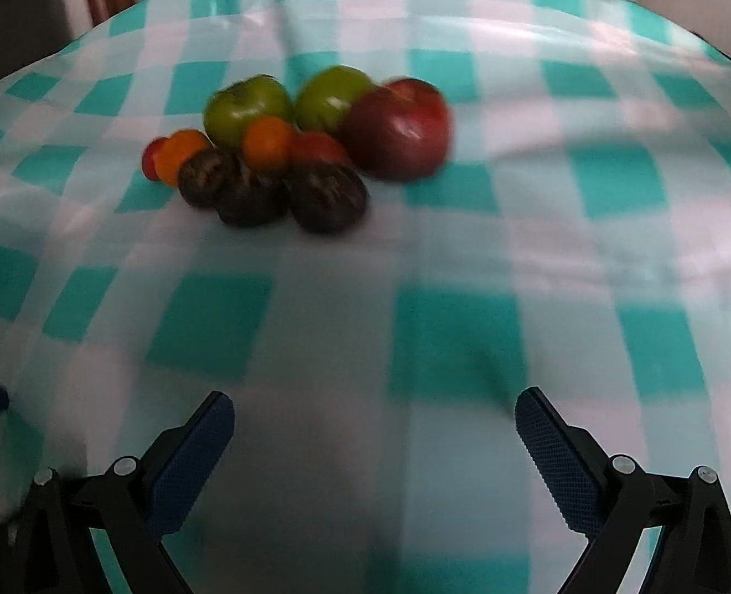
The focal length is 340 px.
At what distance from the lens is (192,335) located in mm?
144

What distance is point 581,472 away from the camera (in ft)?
0.201

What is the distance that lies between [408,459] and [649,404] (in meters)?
0.113

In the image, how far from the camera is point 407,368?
130 millimetres

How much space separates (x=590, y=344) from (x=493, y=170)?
0.135 meters

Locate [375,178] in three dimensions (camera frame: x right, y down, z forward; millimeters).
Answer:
(6, -71, 195)

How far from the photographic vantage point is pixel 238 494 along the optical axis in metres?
0.102

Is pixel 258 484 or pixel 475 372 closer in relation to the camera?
pixel 258 484

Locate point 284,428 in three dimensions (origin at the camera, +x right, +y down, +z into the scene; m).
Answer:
(-0.030, 0.049, 0.118)

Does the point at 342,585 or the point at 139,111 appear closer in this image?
the point at 342,585

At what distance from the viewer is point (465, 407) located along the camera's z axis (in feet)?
0.390

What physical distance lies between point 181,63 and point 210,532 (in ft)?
1.177

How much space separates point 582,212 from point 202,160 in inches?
9.22

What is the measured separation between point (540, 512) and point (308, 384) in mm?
101

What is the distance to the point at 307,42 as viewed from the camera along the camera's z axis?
0.734 ft

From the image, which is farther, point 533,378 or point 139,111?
point 139,111

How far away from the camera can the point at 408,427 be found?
11.6 centimetres

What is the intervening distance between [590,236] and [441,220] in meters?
0.092

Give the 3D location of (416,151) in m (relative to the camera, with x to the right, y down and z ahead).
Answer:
(0.027, -0.078, 0.171)

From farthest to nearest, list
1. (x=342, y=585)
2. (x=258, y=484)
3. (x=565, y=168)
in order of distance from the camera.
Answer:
(x=565, y=168)
(x=258, y=484)
(x=342, y=585)

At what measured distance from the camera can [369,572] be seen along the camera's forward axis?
85 millimetres

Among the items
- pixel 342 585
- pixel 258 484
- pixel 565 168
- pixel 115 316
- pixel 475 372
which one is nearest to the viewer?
pixel 342 585

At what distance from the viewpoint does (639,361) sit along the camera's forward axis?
0.121 m
